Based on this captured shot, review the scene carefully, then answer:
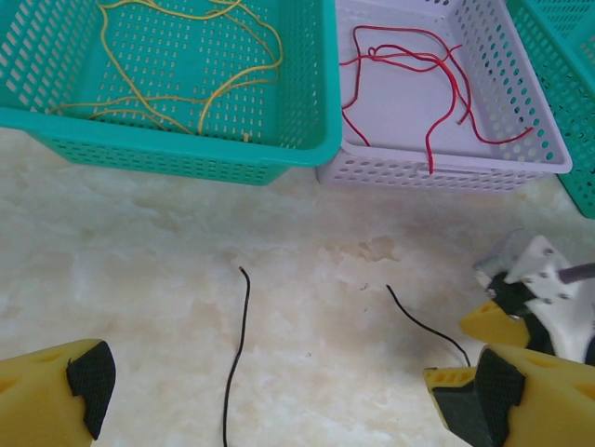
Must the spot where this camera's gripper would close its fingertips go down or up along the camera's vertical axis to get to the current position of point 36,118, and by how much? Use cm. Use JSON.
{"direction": "up", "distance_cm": 10.2}

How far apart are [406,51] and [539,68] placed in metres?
0.16

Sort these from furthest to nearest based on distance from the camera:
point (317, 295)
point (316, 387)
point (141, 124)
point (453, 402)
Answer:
point (141, 124), point (317, 295), point (316, 387), point (453, 402)

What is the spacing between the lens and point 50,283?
28.7 cm

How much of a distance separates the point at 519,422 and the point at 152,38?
459 millimetres

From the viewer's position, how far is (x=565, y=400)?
0.07m

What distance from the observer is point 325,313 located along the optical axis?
13.00 inches

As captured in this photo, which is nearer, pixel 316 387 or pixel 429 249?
pixel 316 387

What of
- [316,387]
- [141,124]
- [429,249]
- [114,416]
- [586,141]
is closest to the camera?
[114,416]

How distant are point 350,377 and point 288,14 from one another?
39.6cm

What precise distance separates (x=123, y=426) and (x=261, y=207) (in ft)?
0.69

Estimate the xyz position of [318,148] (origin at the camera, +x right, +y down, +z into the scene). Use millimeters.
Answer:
(20, -57, 268)

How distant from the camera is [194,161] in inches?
11.71

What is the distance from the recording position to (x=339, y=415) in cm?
29.8

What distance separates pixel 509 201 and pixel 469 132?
0.10 metres

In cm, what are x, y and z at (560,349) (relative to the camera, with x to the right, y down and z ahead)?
(15.3, 7.0, 20.6)

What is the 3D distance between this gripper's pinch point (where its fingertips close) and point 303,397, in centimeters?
22.9

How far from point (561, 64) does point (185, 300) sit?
48.0 centimetres

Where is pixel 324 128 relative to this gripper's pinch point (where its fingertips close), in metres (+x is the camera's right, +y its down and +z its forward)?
(0.025, -0.110, 0.188)

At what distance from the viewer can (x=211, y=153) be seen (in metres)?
0.25

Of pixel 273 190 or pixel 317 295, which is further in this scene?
pixel 273 190

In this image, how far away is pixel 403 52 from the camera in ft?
1.62

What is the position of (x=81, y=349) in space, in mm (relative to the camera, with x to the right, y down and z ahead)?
(-48, 28, 83)

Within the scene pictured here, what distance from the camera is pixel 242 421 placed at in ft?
0.92

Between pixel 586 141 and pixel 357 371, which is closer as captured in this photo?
pixel 357 371

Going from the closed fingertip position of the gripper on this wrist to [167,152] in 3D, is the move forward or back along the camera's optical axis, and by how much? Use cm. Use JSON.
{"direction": "forward", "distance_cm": 14.9}

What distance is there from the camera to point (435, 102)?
0.47m
